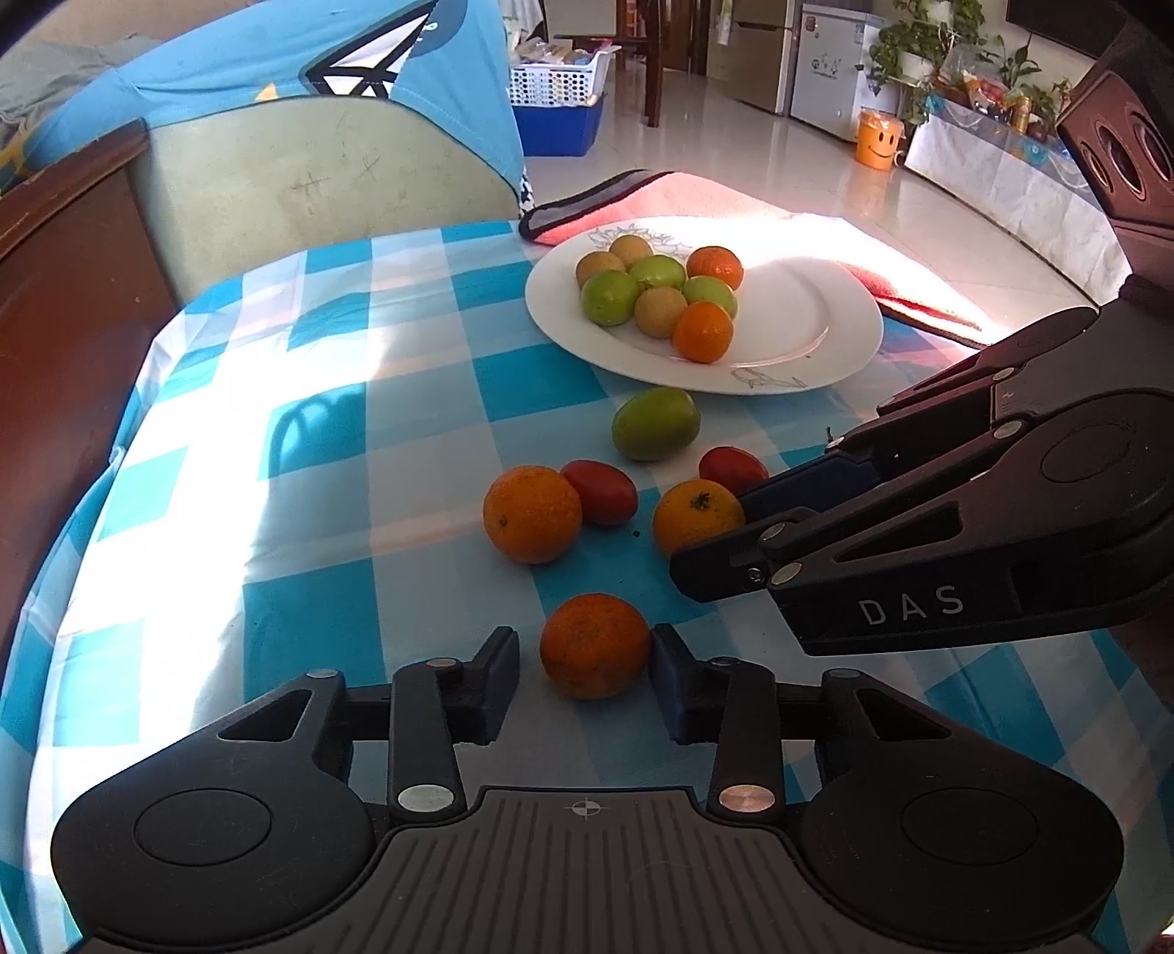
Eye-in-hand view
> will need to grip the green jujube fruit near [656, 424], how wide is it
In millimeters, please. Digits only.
36
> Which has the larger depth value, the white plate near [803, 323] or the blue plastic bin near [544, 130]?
blue plastic bin
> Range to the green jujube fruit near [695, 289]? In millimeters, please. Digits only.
263
